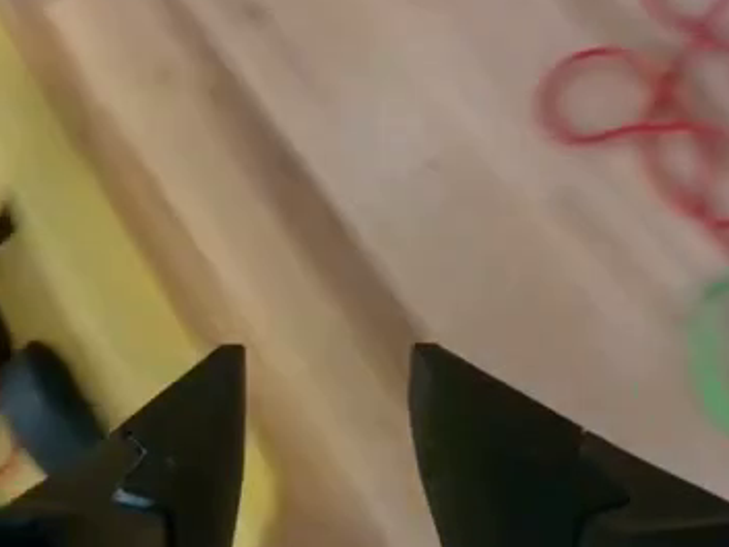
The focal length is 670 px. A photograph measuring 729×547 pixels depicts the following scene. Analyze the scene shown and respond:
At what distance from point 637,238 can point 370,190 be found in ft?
0.242

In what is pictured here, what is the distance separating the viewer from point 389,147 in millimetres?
204

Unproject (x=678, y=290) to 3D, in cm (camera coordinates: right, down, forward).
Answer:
(8.0, 0.4, 18.4)

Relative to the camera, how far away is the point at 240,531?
0.203 m

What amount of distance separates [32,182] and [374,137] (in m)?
0.125

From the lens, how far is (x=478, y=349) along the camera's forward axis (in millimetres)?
193

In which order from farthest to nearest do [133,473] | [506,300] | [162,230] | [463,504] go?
[162,230]
[506,300]
[463,504]
[133,473]

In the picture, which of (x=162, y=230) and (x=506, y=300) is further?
(x=162, y=230)

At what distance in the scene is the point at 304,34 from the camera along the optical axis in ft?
0.698

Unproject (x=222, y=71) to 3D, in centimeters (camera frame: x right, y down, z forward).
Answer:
(-4.8, -6.7, 21.8)

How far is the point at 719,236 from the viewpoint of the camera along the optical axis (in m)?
0.183

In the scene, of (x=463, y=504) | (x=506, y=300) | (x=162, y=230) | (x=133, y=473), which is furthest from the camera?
(x=162, y=230)

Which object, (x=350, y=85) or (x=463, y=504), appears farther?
(x=350, y=85)

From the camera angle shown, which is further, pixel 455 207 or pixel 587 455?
pixel 455 207

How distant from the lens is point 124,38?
0.743ft

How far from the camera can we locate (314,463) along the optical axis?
0.200 m

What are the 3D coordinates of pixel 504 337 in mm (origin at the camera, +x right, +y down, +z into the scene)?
(38, 18, 192)

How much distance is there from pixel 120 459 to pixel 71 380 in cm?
16.6

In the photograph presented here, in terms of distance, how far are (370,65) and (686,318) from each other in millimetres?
113

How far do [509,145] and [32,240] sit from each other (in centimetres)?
16.4

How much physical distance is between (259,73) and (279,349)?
0.090 metres

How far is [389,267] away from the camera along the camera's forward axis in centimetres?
20.0

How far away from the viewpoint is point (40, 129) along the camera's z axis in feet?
0.750
